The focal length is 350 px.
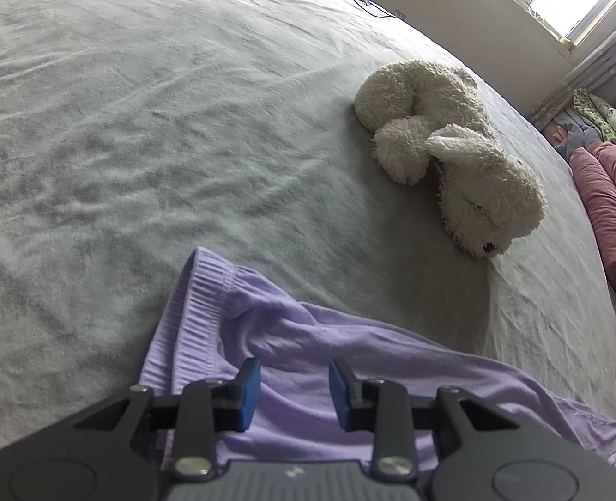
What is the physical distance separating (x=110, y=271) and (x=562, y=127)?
2.13 metres

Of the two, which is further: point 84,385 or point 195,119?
point 195,119

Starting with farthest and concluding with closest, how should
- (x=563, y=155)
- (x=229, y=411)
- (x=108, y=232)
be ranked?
(x=563, y=155)
(x=108, y=232)
(x=229, y=411)

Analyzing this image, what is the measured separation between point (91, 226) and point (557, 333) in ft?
1.75

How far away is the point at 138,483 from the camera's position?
0.05 meters

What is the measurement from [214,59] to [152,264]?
0.949ft

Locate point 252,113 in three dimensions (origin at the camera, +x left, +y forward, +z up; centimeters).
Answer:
(5.2, 31.5, 13.5)

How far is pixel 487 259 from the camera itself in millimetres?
371

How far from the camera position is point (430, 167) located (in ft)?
1.31

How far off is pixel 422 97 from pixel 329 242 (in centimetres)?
25.7

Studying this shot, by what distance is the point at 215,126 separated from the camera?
28.4 cm

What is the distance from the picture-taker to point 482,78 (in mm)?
1826

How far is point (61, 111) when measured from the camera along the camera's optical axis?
0.23 meters

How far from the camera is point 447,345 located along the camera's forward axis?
26.6cm

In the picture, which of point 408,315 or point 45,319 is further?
point 408,315

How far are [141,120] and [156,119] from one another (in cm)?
1.3

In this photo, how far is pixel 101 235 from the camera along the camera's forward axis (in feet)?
0.62

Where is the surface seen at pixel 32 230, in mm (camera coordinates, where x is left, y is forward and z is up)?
(175, 170, 18)

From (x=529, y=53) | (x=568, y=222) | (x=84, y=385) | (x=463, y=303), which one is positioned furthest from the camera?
(x=529, y=53)

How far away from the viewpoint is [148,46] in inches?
12.78

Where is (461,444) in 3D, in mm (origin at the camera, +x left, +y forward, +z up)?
(-35, 63, -42)

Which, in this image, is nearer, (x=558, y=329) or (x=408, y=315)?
(x=408, y=315)

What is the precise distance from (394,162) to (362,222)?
88 mm
